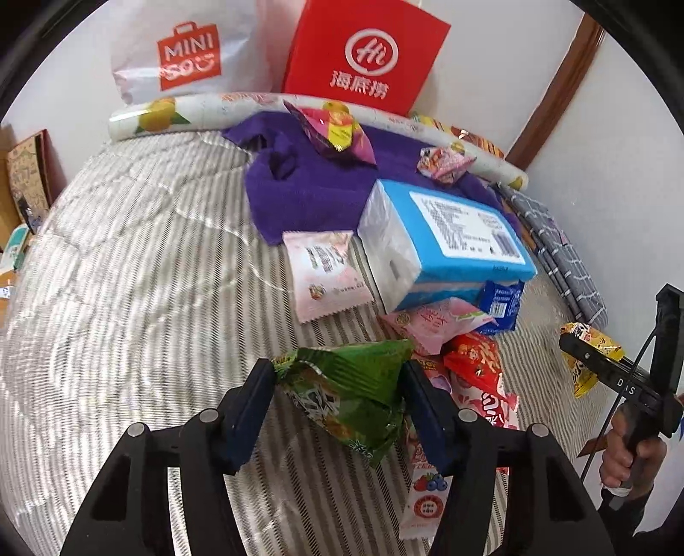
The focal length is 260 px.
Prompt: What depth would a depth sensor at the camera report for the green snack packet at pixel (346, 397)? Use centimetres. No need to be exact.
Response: 10

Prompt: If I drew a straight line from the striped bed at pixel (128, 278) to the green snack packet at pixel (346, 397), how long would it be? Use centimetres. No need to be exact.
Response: 17

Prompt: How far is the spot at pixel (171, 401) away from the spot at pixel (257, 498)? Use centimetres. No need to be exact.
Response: 7

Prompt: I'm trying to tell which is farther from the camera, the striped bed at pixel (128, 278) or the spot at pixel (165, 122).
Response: spot at pixel (165, 122)

